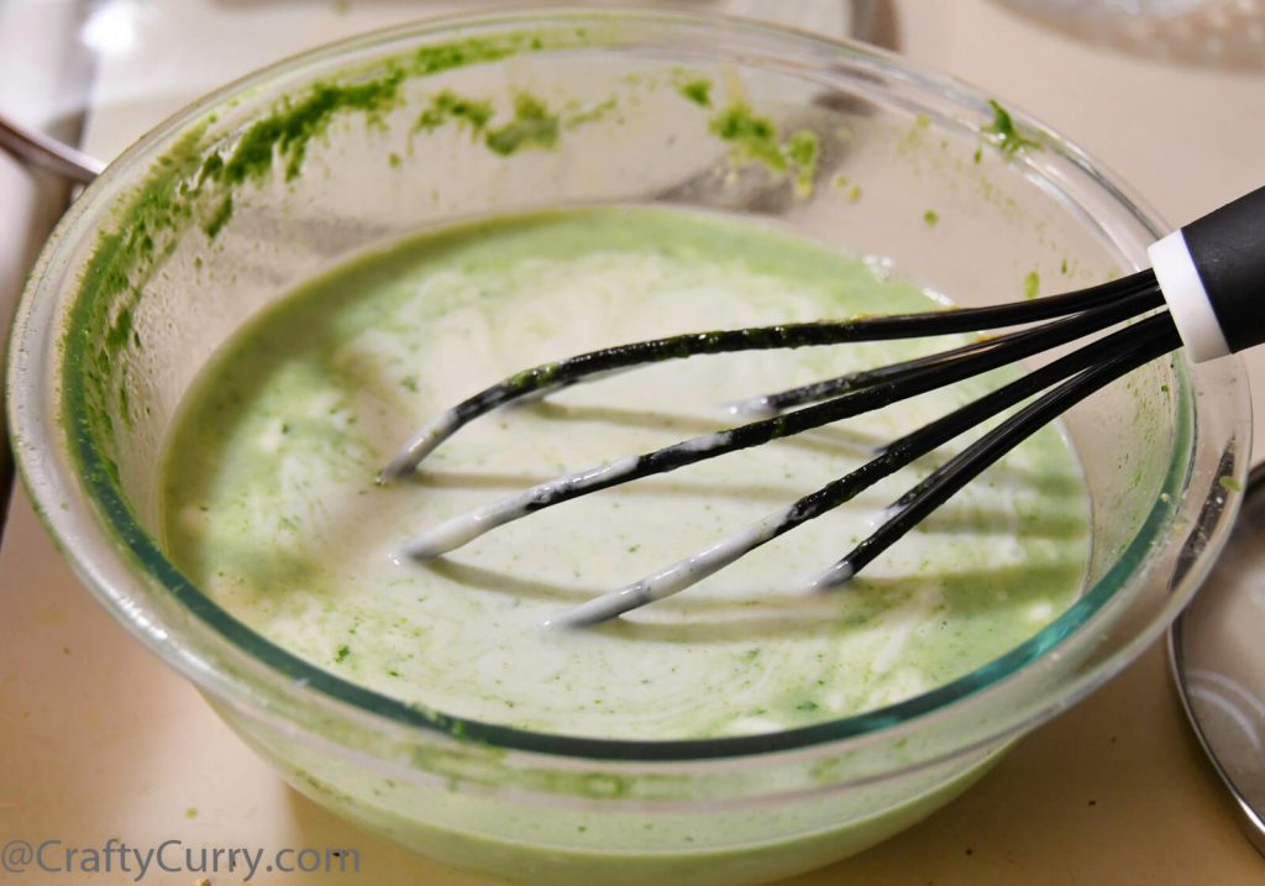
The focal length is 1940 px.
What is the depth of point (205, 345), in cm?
38.9
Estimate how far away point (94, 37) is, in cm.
48.9
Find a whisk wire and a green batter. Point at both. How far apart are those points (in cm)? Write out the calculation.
Whisk wire: pixel (760, 341), depth ≈ 33.4 cm
Green batter: pixel (498, 587), depth ≈ 34.4 cm
Offset across the image ≈ 6.3 cm
Depth offset = 34.4 - 33.4 = 1.0 cm
Distance = √(offset across the image² + depth offset²) = √(6.3² + 1.0²) = 6.4 cm
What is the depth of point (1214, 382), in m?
0.33
